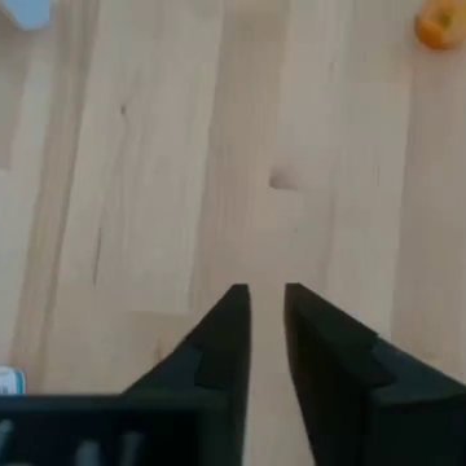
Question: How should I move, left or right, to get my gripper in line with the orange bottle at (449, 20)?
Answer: right

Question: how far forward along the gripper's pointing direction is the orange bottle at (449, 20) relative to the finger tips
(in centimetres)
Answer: 21.8

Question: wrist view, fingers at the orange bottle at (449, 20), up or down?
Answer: up

